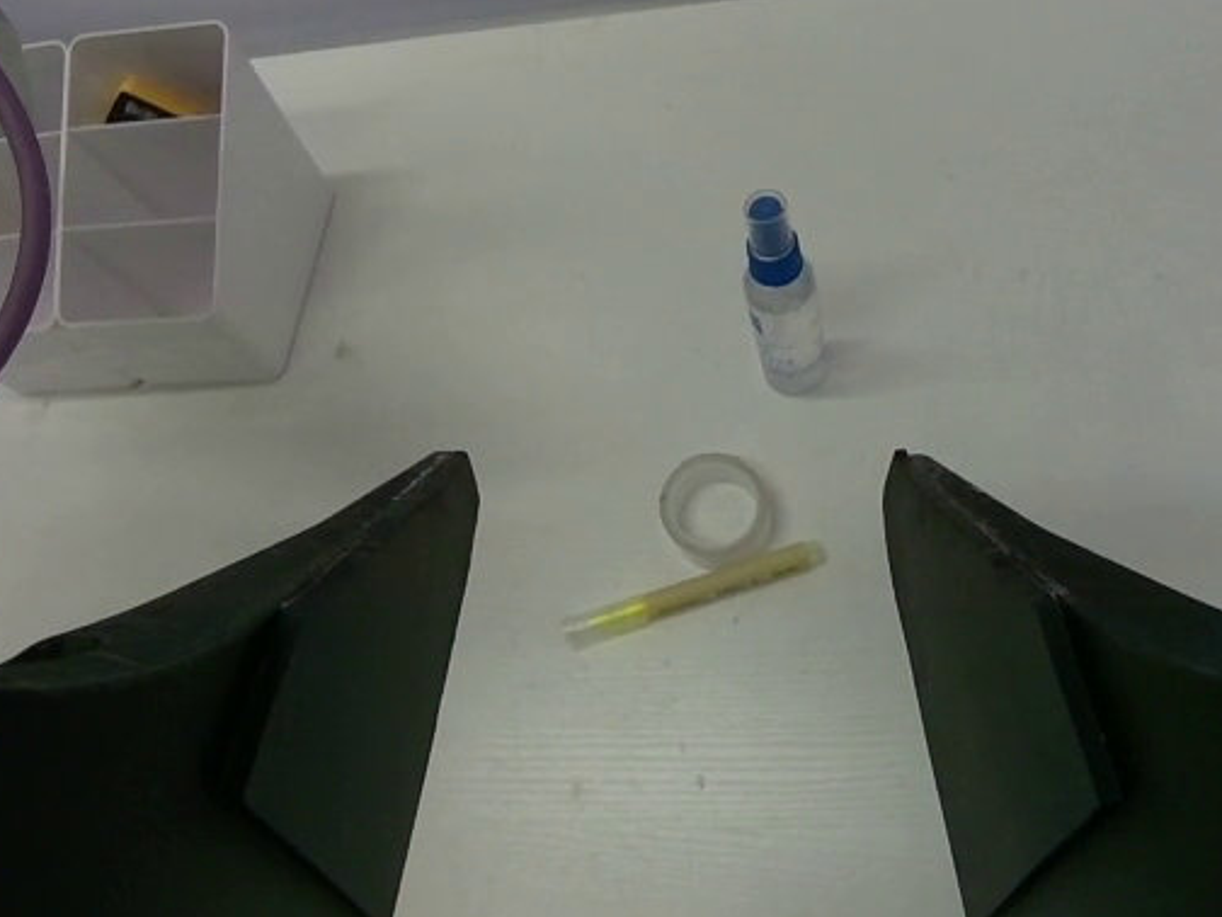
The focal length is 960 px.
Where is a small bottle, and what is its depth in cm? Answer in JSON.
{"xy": [781, 282], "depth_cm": 39.8}
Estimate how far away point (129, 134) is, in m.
0.51
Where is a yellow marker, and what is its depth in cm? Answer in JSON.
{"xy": [636, 612], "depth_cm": 42.9}
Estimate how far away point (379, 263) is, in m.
0.57
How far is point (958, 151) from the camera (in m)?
0.53
